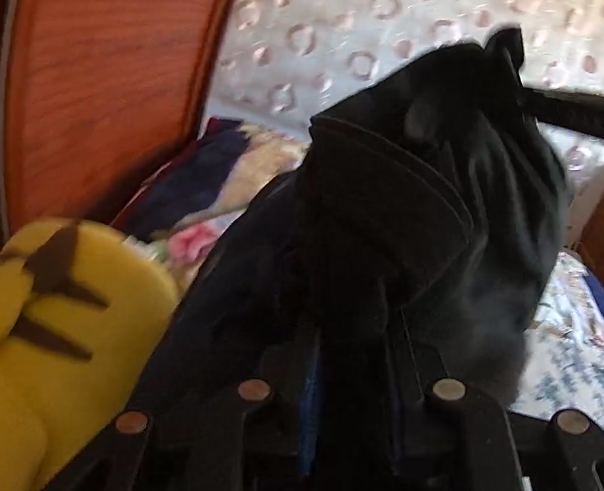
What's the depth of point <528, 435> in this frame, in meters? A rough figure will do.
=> 0.06m
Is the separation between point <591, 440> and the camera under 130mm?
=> yes
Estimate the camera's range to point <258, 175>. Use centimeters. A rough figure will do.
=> 101cm
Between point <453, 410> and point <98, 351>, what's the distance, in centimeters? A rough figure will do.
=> 35cm
